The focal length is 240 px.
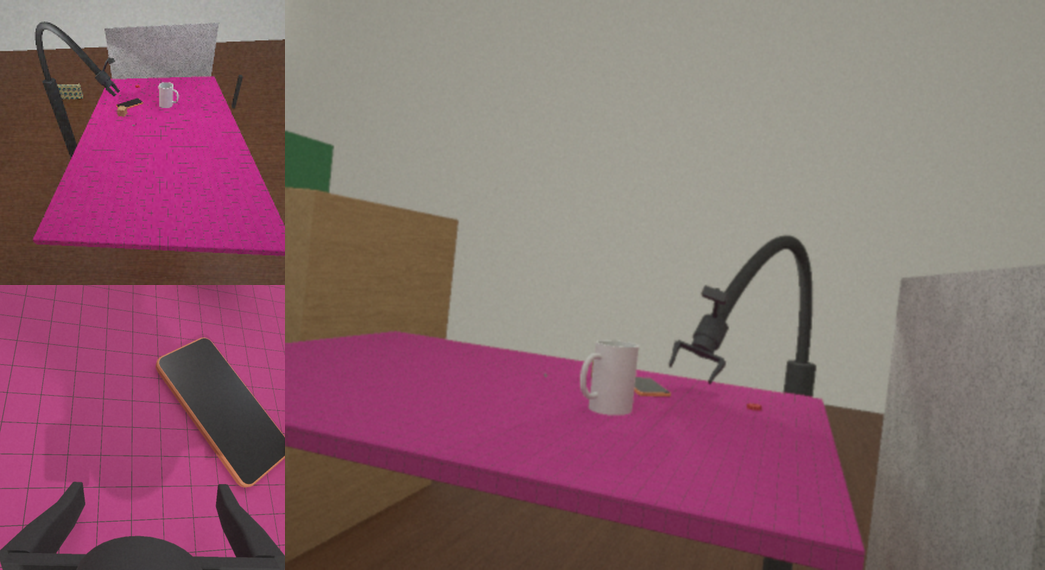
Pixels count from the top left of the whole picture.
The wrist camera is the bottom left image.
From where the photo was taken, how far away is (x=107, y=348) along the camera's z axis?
0.230m

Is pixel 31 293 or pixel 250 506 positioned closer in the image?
pixel 250 506

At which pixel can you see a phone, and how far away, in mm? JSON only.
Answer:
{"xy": [224, 411], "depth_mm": 219}

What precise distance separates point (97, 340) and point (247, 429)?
6.43 inches

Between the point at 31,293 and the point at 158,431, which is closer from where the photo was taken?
the point at 158,431

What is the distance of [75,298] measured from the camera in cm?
24.2

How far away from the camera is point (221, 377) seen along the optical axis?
230 millimetres

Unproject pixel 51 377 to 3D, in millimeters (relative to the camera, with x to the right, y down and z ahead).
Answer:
(-77, -43, 212)

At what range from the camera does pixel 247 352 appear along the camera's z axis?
257 millimetres

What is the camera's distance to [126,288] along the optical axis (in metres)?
0.257

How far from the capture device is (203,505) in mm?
196

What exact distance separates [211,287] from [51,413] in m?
0.231

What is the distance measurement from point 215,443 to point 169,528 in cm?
8.0

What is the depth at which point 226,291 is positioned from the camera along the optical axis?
28.1 centimetres

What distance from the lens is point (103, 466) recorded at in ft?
0.639

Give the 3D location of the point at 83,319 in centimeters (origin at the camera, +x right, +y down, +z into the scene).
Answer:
(-5.6, -10.3, 23.6)
